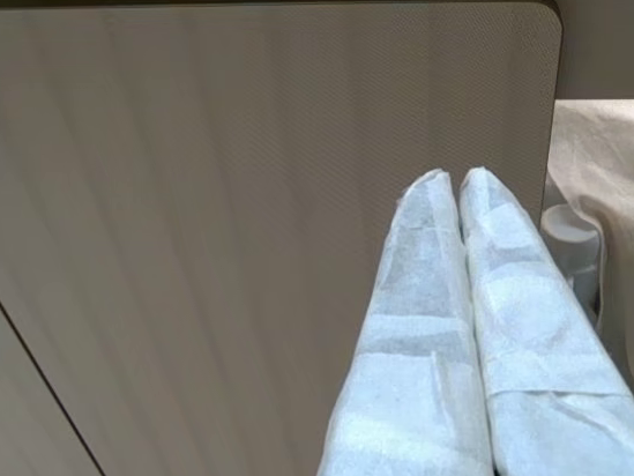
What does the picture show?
Two pale, wrapped gripper fingers reach over a flat grey-brown surface with a rounded corner, with beige cloth and a whitish rounded object at the right.
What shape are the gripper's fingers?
They are long and taper towards their tips.
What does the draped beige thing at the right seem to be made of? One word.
Fabric
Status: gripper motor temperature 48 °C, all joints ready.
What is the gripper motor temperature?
48 °C
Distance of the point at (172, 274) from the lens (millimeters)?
563 millimeters.
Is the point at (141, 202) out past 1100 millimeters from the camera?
Nope.
